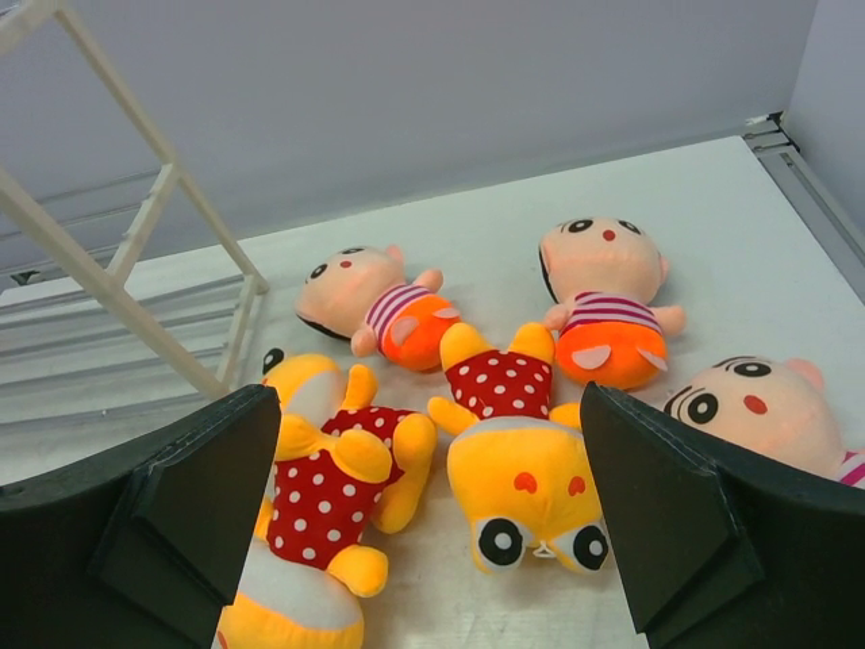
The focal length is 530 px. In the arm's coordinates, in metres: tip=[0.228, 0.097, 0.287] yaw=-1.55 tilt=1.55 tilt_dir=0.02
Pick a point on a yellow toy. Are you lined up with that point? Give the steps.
Yellow toy: at (521, 479)
Spot straight below the gripper: (538, 608)
Error right in the image ≈ 0.006 m (as if seen from straight overhead; perspective puts the point's pixel left of the landing spot)
Error up in the image ≈ 0.061 m
Image right, in the arm's axes = (cos(yaw), sin(yaw)) = (cos(-1.55), sin(-1.55)) = (0.021, -1.000)
Image up, in the arm's axes = (-sin(yaw), cos(yaw)) = (1.000, 0.021)
Move = error right × image right + error up × image up = 0.006 × (0.021, -1.000) + 0.061 × (1.000, 0.021) = (0.061, -0.005) m
Target = tip + move = (0.228, 0.097) + (0.061, -0.005) = (0.289, 0.092) m
Length of the move = √(0.061² + (-0.005)²) = 0.061 m
Lined up (within 0.02 m)? 0.061 ≥ 0.02, so no
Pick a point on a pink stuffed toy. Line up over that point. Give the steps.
Pink stuffed toy: at (761, 404)
Spot straight below the gripper: (538, 608)
Error right in the image ≈ 0.160 m
Error up in the image ≈ 0.088 m
Image right, in the arm's axes = (cos(yaw), sin(yaw)) = (cos(-1.55), sin(-1.55)) = (0.021, -1.000)
Image up, in the arm's axes = (-sin(yaw), cos(yaw)) = (1.000, 0.021)
Move = error right × image right + error up × image up = 0.160 × (0.021, -1.000) + 0.088 × (1.000, 0.021) = (0.091, -0.158) m
Target = tip + move = (0.228, 0.097) + (0.091, -0.158) = (0.319, -0.061) m
Length of the move = √(0.091² + (-0.158)²) = 0.182 m
Lined up before moving (within 0.02 m)? 0.182 ≥ 0.02, so no
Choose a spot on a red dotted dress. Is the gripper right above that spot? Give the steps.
Red dotted dress: at (322, 507)
Spot straight below the gripper: (538, 608)
Error right in the image ≈ -0.129 m
Error up in the image ≈ 0.052 m
Image right, in the arm's axes = (cos(yaw), sin(yaw)) = (cos(-1.55), sin(-1.55)) = (0.021, -1.000)
Image up, in the arm's axes = (-sin(yaw), cos(yaw)) = (1.000, 0.021)
Move = error right × image right + error up × image up = -0.129 × (0.021, -1.000) + 0.052 × (1.000, 0.021) = (0.049, 0.130) m
Target = tip + move = (0.228, 0.097) + (0.049, 0.130) = (0.277, 0.227) m
Length of the move = √(0.049² + 0.130²) = 0.139 m
Lined up (within 0.02 m)? 0.139 ≥ 0.02, so no
